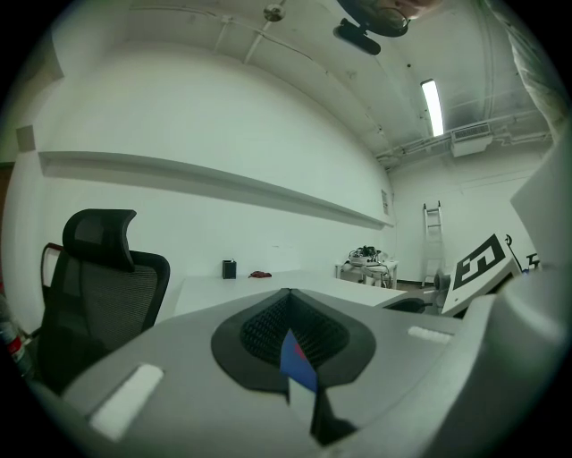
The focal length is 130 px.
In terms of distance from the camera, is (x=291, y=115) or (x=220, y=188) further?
(x=291, y=115)

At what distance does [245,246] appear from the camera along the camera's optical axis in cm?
215.2

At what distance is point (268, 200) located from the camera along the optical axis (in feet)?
8.228

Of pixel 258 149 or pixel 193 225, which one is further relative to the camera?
pixel 258 149

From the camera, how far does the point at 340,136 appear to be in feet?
13.116

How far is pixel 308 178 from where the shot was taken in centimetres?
285.7

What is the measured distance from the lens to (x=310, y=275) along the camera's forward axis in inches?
88.16

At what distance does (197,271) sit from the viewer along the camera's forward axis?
5.447 ft

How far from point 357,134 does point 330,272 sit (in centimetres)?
549.1

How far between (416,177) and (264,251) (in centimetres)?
870.4

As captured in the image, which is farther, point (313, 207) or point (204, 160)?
point (313, 207)

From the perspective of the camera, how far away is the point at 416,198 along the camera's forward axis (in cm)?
585.8

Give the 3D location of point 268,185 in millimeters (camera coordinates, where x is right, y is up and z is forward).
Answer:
(-485, 738, 2335)

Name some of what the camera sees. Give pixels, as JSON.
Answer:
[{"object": "blue cover", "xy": [296, 357]}]

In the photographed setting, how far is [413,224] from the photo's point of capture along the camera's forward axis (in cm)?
596.7

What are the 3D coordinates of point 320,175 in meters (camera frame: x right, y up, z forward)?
(0.599, 1.228, 3.106)

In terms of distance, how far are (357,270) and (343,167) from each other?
2978 mm

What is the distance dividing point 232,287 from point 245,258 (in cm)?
82.6
